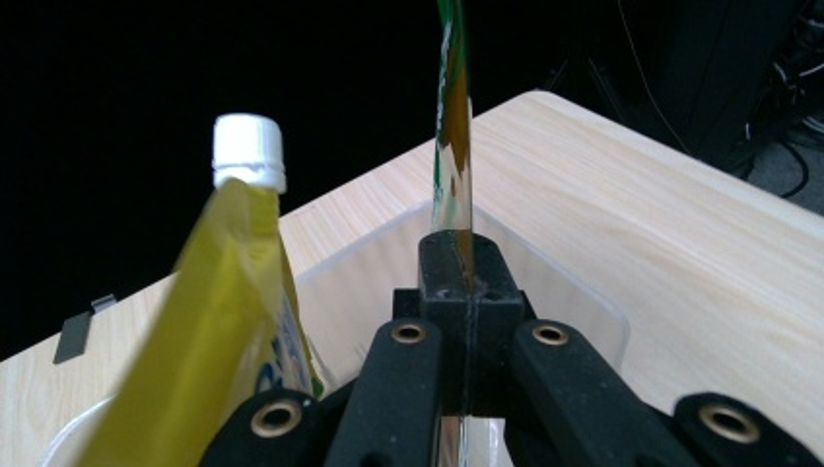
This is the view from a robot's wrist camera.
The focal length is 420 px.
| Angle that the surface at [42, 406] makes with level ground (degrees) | 0 |
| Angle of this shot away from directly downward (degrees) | 45 |
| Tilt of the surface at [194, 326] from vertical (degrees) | 7 |
